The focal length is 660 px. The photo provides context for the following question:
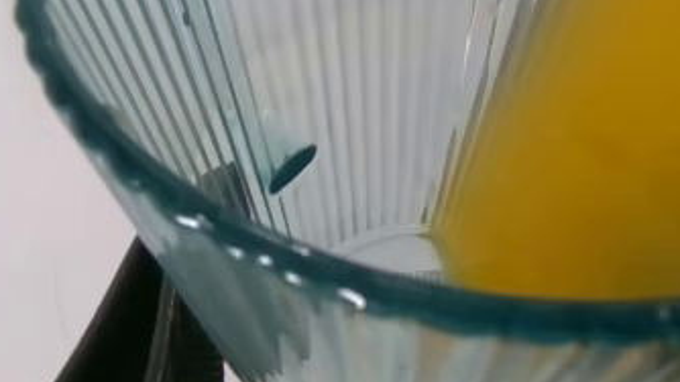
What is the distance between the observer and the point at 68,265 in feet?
1.03

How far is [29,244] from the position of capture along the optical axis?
312mm

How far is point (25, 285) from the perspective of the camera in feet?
1.04

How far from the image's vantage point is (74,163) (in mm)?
305

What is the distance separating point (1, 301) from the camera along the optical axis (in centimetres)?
31.9

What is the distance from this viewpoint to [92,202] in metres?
0.31

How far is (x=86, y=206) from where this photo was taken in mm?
310
